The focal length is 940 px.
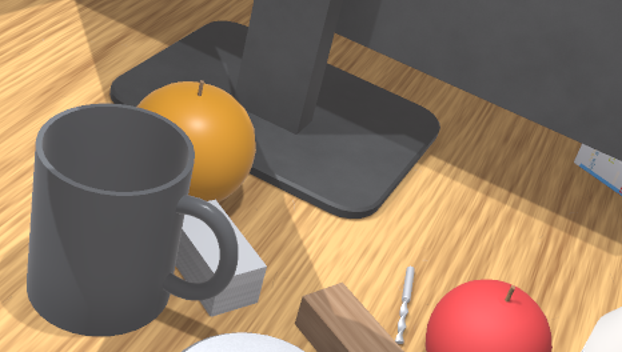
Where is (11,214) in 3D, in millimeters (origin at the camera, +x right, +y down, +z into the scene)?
(-180, 23, 583)

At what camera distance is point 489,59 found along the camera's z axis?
2.055ft

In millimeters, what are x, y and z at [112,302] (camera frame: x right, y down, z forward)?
(-104, 66, 507)

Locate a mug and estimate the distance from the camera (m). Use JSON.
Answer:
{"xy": [110, 235], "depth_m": 0.478}

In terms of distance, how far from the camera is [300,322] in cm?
55.1

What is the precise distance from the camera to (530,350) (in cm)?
50.1

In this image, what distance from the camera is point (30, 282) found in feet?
1.720

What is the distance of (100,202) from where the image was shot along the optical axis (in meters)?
0.465

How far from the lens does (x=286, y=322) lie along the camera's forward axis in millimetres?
558

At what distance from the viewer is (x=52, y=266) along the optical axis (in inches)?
19.61

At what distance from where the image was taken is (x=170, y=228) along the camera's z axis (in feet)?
1.638

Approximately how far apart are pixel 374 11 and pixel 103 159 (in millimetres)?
220
